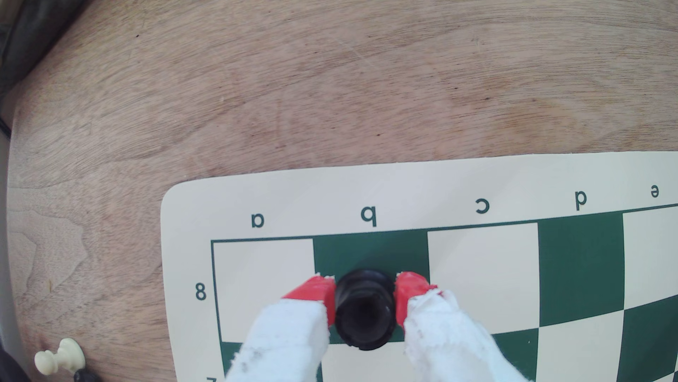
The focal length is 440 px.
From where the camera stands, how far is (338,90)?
148 mm

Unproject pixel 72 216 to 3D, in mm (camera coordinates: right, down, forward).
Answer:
(-130, 7, 159)

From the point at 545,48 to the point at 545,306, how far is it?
0.308 feet

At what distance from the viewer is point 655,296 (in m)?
0.126

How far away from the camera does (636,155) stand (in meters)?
0.132

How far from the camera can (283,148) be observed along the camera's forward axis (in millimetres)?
148

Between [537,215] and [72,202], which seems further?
[72,202]

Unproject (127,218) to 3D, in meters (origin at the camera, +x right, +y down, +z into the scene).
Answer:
(-0.092, 0.007, 0.154)

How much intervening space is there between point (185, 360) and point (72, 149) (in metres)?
0.111

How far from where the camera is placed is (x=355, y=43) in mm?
149

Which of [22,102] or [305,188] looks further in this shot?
[22,102]

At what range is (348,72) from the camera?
148 mm

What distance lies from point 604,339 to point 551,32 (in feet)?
0.389

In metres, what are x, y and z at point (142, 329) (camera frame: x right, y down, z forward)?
(-0.086, 0.052, 0.150)

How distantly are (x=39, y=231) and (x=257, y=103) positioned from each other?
0.445 ft

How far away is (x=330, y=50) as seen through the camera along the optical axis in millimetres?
150

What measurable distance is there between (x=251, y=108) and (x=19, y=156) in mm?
154

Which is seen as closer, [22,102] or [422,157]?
[422,157]

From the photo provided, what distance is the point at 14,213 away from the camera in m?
0.166

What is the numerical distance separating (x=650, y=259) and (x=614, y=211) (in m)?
0.027

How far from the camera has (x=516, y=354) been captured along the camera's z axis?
132mm
